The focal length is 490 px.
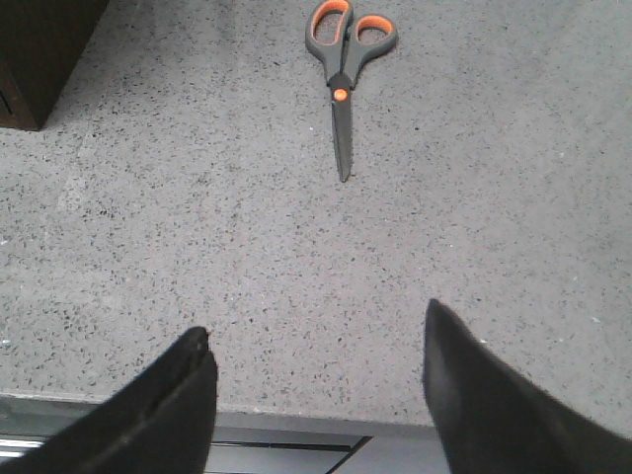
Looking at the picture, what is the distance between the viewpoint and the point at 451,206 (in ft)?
1.110

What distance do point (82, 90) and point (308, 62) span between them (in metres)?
0.174

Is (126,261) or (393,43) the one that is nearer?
(126,261)

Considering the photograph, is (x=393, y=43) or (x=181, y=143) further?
(x=393, y=43)

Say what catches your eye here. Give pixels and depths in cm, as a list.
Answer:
- scissors (343, 83): 38.5 cm

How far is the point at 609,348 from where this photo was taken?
11.56 inches

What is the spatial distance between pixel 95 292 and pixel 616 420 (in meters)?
0.298

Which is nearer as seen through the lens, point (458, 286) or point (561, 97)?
point (458, 286)

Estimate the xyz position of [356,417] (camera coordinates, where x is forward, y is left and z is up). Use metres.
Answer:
(0.255, -0.023, -0.100)

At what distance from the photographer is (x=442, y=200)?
34.0 cm

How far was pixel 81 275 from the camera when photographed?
279mm

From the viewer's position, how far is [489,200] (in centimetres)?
34.5

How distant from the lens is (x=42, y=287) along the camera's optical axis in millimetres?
272

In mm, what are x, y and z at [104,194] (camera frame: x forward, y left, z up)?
(310, 132, 20)

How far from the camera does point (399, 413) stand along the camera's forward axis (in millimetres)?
258

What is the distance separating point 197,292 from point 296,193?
95 millimetres

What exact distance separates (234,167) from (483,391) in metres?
0.274

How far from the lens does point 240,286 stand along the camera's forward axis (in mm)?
286
